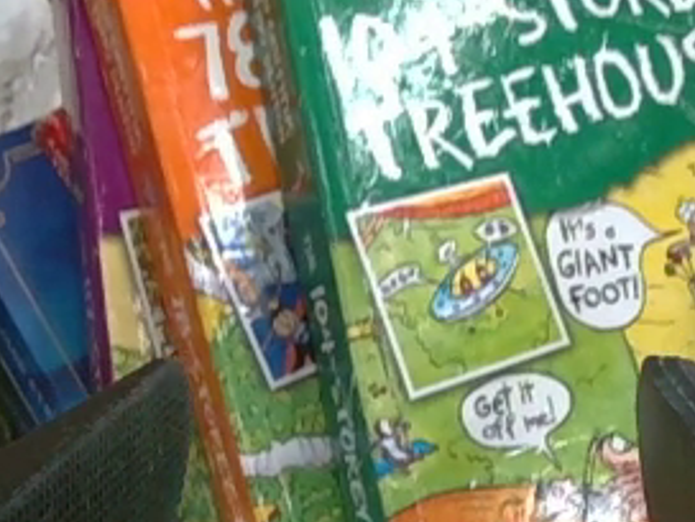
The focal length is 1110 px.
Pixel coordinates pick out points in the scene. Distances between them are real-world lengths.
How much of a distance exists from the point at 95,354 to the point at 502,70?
10.9 cm

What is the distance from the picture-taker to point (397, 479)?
0.206 m

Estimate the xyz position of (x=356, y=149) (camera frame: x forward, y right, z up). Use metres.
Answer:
(0.221, 0.002, 0.022)

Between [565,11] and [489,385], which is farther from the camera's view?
[565,11]

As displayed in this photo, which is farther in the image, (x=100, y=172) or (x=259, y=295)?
(x=100, y=172)

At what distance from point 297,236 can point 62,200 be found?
80 millimetres

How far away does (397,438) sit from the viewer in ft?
0.684

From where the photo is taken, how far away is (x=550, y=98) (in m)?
0.238

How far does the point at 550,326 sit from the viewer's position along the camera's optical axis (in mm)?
224

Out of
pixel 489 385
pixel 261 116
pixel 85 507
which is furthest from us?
pixel 261 116

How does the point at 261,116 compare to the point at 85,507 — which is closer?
the point at 85,507

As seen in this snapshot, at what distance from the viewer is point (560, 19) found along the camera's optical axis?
0.799 ft

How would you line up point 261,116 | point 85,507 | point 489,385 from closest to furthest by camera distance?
point 85,507 → point 489,385 → point 261,116

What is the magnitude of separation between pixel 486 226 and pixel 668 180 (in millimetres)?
47

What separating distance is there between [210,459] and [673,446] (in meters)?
0.128

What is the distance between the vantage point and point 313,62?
0.732 feet

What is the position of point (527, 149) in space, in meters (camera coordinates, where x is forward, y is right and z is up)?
(0.233, 0.039, 0.024)

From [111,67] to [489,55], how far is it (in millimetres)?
82

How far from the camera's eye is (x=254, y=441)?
0.222 metres

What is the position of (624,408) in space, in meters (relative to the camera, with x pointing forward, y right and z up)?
(0.225, 0.058, -0.030)

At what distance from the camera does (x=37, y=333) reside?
27.4 centimetres

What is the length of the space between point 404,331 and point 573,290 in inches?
1.55

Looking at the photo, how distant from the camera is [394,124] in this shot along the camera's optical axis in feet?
0.739
